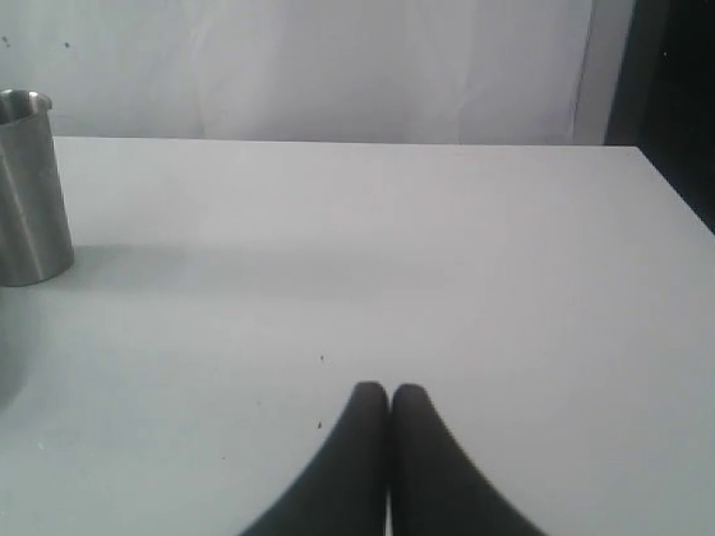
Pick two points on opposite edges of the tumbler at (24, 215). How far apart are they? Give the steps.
True size ≈ 14.0 cm
Opposite edges: (24, 91), (24, 285)
Size in the image = 285 - 91 = 194 px
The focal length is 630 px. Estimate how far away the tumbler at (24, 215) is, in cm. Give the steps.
Depth = focal length * true size / size in the image = 630 * 14.0 / 194 = 45.5 cm
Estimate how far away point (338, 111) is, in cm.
71.4
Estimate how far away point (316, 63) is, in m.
0.685
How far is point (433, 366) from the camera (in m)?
0.397
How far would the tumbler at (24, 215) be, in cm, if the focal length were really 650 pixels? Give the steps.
Depth = focal length * true size / size in the image = 650 * 14.0 / 194 = 46.9 cm
